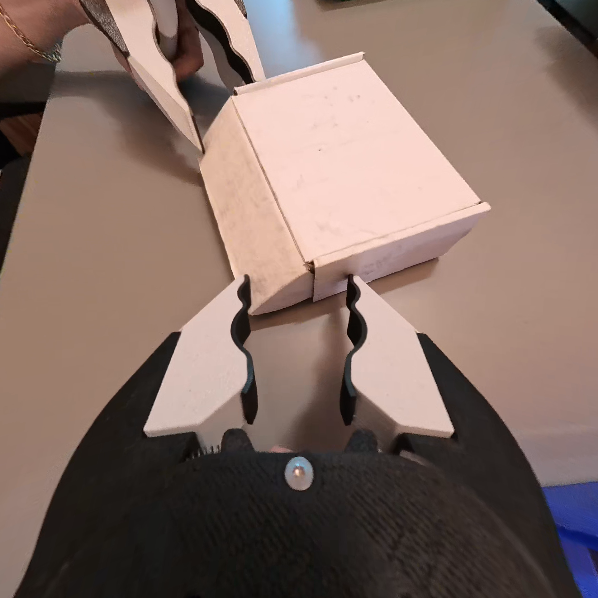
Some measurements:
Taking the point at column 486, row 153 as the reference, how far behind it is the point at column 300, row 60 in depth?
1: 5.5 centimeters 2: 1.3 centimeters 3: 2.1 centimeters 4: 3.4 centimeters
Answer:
1
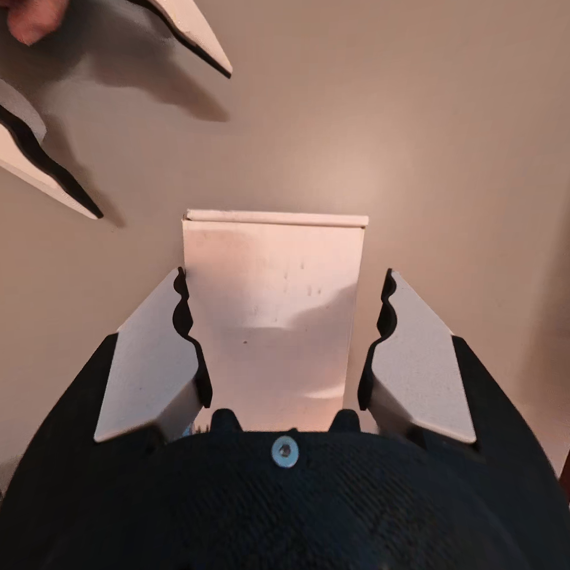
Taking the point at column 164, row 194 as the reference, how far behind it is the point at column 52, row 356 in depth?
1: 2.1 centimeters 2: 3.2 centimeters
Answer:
2
